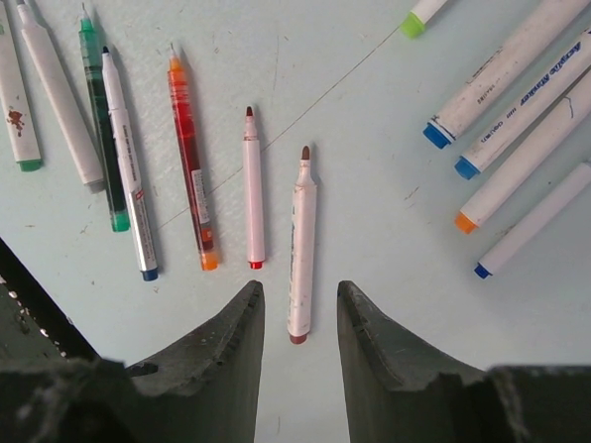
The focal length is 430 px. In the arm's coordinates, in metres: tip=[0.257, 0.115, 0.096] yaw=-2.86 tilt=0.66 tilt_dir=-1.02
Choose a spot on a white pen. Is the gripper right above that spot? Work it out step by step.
White pen: at (120, 119)
Spot straight below the gripper: (333, 231)
Gap right in the image: about -0.117 m
Gap up in the image: about 0.061 m
Image right, in the arm's axes = (cos(yaw), sin(yaw)) = (cos(-2.86), sin(-2.86)) = (-0.961, -0.278)
Image up, in the arm's axes = (-sin(yaw), cos(yaw)) = (0.278, -0.961)
Move = gap right * image right + gap up * image up = -0.117 * (-0.961, -0.278) + 0.061 * (0.278, -0.961) = (0.129, -0.026) m
Target = tip + move = (0.257, 0.115) + (0.129, -0.026) = (0.386, 0.089) m
Length of the move = sqrt(0.129^2 + (-0.026)^2) = 0.132 m
Lined up (within 0.02 m)? 0.132 >= 0.02, so no
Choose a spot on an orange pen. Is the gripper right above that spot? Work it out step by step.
Orange pen: at (178, 88)
Spot straight below the gripper: (333, 231)
Gap right in the image: about -0.080 m
Gap up in the image: about 0.075 m
Image right, in the arm's axes = (cos(yaw), sin(yaw)) = (cos(-2.86), sin(-2.86)) = (-0.961, -0.278)
Image up, in the arm's axes = (-sin(yaw), cos(yaw)) = (0.278, -0.961)
Move = gap right * image right + gap up * image up = -0.080 * (-0.961, -0.278) + 0.075 * (0.278, -0.961) = (0.098, -0.050) m
Target = tip + move = (0.257, 0.115) + (0.098, -0.050) = (0.355, 0.065) m
Length of the move = sqrt(0.098^2 + (-0.050)^2) = 0.110 m
Lined up (within 0.02 m)? 0.110 >= 0.02, so no
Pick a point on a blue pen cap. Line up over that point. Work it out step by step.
Blue pen cap: at (465, 168)
Spot straight below the gripper: (333, 231)
Gap right in the image: about 0.064 m
Gap up in the image: about 0.036 m
Image right, in the arm's axes = (cos(yaw), sin(yaw)) = (cos(-2.86), sin(-2.86)) = (-0.961, -0.278)
Image up, in the arm's axes = (-sin(yaw), cos(yaw)) = (0.278, -0.961)
Move = gap right * image right + gap up * image up = 0.064 * (-0.961, -0.278) + 0.036 * (0.278, -0.961) = (-0.051, -0.052) m
Target = tip + move = (0.257, 0.115) + (-0.051, -0.052) = (0.206, 0.063) m
Length of the move = sqrt((-0.051)^2 + (-0.052)^2) = 0.073 m
Lined up to begin with (within 0.02 m)? 0.073 >= 0.02, so no
